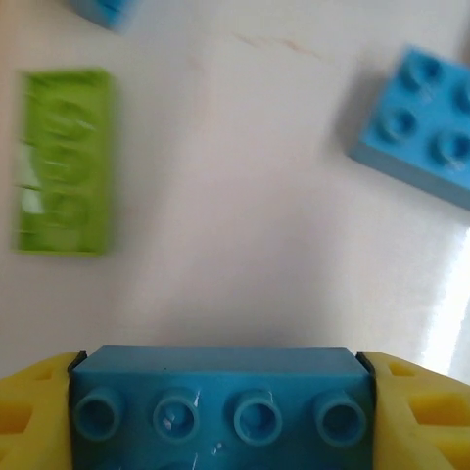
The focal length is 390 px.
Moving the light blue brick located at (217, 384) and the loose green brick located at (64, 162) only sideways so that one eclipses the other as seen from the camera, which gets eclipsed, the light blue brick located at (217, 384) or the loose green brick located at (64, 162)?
The loose green brick
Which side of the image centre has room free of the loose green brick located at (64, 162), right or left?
Right
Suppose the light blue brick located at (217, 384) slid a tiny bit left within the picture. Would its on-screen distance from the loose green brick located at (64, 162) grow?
No
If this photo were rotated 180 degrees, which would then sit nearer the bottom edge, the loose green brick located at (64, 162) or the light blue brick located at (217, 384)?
The loose green brick
